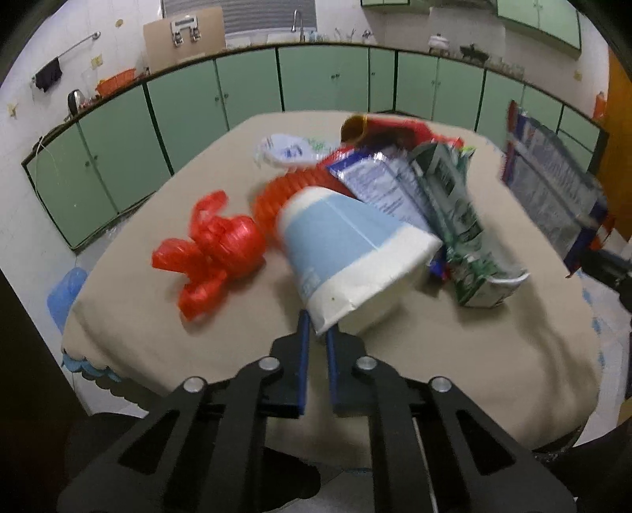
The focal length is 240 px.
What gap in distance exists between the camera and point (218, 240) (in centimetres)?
15.0

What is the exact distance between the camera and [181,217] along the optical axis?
0.247 meters

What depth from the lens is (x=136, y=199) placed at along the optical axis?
46.40 inches

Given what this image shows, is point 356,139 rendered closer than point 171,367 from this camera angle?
No

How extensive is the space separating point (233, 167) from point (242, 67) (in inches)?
54.42

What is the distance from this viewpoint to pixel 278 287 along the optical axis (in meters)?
0.176

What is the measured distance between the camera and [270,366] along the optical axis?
0.247 ft

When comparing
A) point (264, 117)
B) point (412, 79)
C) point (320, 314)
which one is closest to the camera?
point (320, 314)

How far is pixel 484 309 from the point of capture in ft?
0.490

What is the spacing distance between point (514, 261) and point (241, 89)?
5.417 ft

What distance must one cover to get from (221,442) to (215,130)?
165.1cm

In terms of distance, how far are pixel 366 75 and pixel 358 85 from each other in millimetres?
149

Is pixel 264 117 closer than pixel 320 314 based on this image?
No

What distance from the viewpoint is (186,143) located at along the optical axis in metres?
1.222

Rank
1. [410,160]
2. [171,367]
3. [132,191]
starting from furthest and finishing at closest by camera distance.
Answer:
[132,191]
[410,160]
[171,367]

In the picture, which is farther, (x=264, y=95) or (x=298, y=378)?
(x=264, y=95)

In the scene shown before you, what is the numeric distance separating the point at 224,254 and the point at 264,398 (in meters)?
0.106

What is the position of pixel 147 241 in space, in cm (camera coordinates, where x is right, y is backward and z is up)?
(-19.2, -22.6, 2.0)

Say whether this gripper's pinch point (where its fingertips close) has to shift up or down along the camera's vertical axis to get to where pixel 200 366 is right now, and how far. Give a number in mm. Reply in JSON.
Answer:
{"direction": "down", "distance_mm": 37}

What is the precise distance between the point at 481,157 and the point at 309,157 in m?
0.328

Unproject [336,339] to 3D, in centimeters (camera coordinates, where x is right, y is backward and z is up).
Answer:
(0.8, -9.5, -3.3)

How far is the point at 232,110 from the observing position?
128.3 centimetres

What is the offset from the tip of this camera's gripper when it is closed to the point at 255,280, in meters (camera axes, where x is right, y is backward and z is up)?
(-0.047, -0.050, 0.018)

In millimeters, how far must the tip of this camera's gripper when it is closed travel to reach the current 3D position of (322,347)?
25

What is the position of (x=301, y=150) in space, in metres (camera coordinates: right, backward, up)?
(-0.016, -0.215, 0.104)

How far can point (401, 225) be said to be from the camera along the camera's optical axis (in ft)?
0.414

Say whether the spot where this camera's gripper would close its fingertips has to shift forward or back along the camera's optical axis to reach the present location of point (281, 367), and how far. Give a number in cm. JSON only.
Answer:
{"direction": "back", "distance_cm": 5.5}
